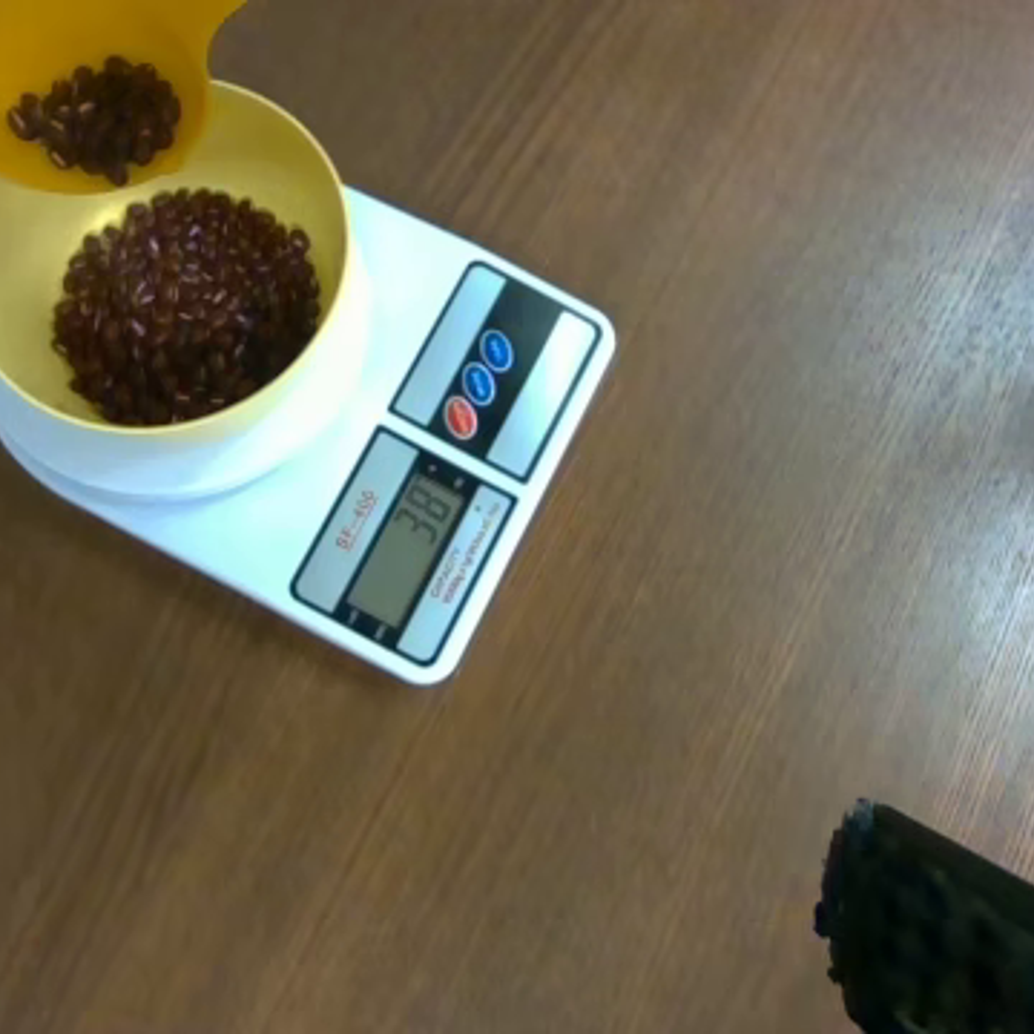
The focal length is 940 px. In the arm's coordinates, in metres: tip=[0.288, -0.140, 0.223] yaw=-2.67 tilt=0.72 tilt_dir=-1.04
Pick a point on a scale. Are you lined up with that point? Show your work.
Scale: at (354, 515)
Going straight down, the gripper lands at: (442, 792)
Offset right in the picture: about -0.030 m
Offset up in the picture: about 0.093 m
Picture right, in the arm's axes = (cos(yaw), sin(yaw)) = (cos(-2.67), sin(-2.67)) = (-0.891, -0.454)
Picture up, in the arm's axes = (-sin(yaw), cos(yaw)) = (0.454, -0.891)
Move = offset right * picture right + offset up * picture up = -0.030 * (-0.891, -0.454) + 0.093 * (0.454, -0.891) = (0.069, -0.069) m
Target = tip + move = (0.288, -0.140) + (0.069, -0.069) = (0.357, -0.209) m
Length of the move = sqrt(0.069^2 + (-0.069)^2) = 0.098 m
Lined up (within 0.02 m)? 0.098 >= 0.02, so no
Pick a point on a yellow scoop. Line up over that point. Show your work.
Yellow scoop: at (10, 44)
Going straight down, the gripper lands at: (442, 792)
Offset right in the picture: about -0.097 m
Offset up in the picture: about 0.170 m
Picture right, in the arm's axes = (cos(yaw), sin(yaw)) = (cos(-2.67), sin(-2.67)) = (-0.891, -0.454)
Picture up, in the arm's axes = (-sin(yaw), cos(yaw)) = (0.454, -0.891)
Move = offset right * picture right + offset up * picture up = -0.097 * (-0.891, -0.454) + 0.170 * (0.454, -0.891) = (0.164, -0.107) m
Target = tip + move = (0.288, -0.140) + (0.164, -0.107) = (0.452, -0.247) m
Length of the move = sqrt(0.164^2 + (-0.107)^2) = 0.196 m
Lined up already (within 0.02 m)? 0.196 >= 0.02, so no
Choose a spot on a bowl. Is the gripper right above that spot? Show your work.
Bowl: at (257, 159)
Going straight down, the gripper lands at: (442, 792)
Offset right in the picture: about -0.061 m
Offset up in the picture: about 0.206 m
Picture right, in the arm's axes = (cos(yaw), sin(yaw)) = (cos(-2.67), sin(-2.67)) = (-0.891, -0.454)
Picture up, in the arm's axes = (-sin(yaw), cos(yaw)) = (0.454, -0.891)
Move = offset right * picture right + offset up * picture up = -0.061 * (-0.891, -0.454) + 0.206 * (0.454, -0.891) = (0.148, -0.156) m
Target = tip + move = (0.288, -0.140) + (0.148, -0.156) = (0.436, -0.296) m
Length of the move = sqrt(0.148^2 + (-0.156)^2) = 0.215 m
Lined up (within 0.02 m)? 0.215 >= 0.02, so no
